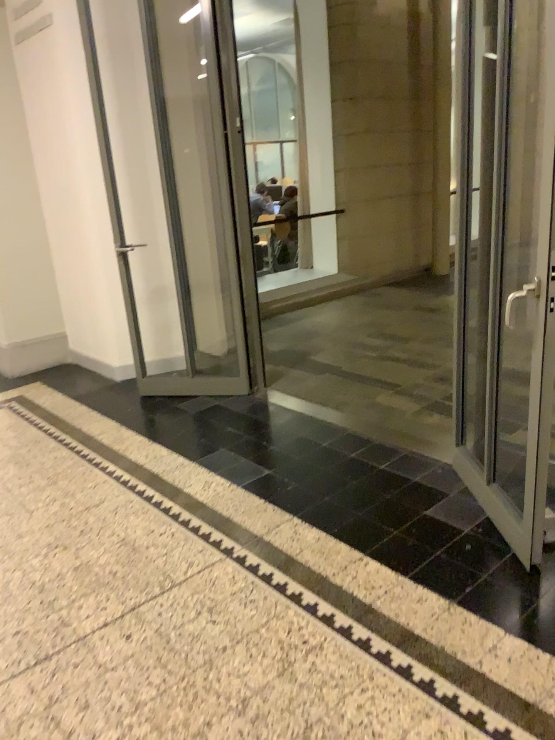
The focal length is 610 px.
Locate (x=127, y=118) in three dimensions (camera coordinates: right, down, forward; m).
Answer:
(-1.04, -1.71, 4.28)

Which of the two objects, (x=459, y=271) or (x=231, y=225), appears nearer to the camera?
(x=459, y=271)

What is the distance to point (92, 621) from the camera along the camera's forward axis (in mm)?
2158

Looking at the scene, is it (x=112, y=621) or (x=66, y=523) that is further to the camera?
(x=66, y=523)

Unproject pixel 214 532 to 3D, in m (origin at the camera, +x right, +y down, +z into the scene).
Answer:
(-0.27, 0.74, 2.65)

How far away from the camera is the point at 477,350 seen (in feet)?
8.60

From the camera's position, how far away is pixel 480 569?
227cm

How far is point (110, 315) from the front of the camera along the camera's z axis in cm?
464

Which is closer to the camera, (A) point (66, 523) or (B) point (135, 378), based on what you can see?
(A) point (66, 523)

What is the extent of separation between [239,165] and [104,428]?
74.5 inches

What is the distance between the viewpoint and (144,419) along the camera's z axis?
391 centimetres

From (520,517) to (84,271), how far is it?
12.1 ft

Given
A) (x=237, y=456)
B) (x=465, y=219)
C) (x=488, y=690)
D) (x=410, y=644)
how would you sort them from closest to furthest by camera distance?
(x=488, y=690) → (x=410, y=644) → (x=465, y=219) → (x=237, y=456)

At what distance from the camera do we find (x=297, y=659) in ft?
6.28

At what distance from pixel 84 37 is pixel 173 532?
2.96 m

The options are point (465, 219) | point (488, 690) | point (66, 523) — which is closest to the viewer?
point (488, 690)

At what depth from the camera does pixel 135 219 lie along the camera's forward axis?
177 inches

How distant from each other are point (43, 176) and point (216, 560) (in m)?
3.53

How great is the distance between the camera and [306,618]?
6.85ft

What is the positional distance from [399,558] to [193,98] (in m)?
3.81

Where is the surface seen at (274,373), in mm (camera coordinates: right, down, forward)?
(-12, 82, 4551)

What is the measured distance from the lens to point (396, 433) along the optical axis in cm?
342

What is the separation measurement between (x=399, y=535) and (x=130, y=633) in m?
1.11
